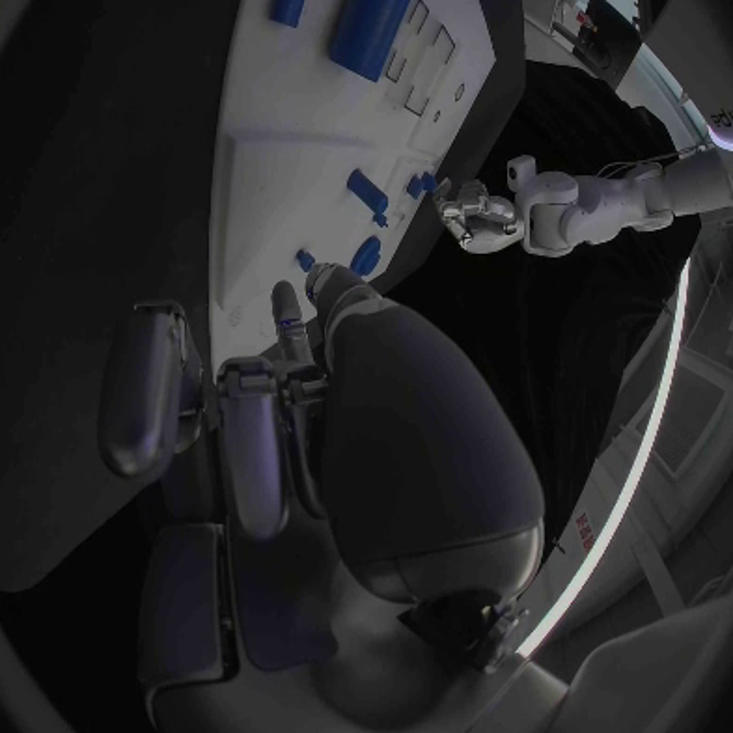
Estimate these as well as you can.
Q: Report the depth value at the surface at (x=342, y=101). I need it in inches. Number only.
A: 5.5
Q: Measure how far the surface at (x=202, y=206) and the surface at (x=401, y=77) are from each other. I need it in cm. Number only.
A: 16.7
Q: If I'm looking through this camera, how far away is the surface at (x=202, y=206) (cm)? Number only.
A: 12.2
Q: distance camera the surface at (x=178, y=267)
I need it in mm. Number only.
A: 134
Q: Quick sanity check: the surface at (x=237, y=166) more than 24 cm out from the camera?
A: no
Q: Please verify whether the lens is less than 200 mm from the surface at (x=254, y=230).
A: yes
